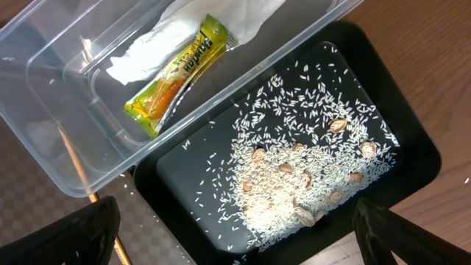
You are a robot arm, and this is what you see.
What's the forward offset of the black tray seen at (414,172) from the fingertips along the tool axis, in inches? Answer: 5.8
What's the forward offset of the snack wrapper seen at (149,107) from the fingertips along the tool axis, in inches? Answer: 6.5
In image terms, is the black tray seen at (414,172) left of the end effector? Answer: no
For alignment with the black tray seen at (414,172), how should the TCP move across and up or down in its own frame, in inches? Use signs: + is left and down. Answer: (-7.8, 3.1)
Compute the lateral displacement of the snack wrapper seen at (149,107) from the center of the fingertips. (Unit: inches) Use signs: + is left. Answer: 3.5
